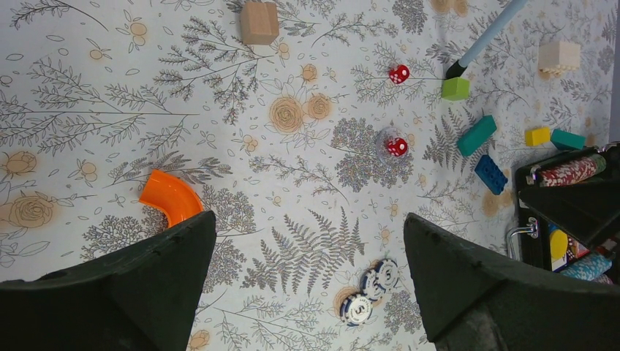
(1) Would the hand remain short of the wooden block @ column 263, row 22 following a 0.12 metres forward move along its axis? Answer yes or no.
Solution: yes
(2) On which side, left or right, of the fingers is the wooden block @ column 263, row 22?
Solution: left
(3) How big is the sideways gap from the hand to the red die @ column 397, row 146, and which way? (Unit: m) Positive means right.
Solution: +0.107
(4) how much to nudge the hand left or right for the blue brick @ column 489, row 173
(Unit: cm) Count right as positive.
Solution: +27.5
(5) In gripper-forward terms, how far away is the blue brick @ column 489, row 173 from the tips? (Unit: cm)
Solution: 23.3
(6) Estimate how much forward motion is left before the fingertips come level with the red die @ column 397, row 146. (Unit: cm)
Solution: 19.6
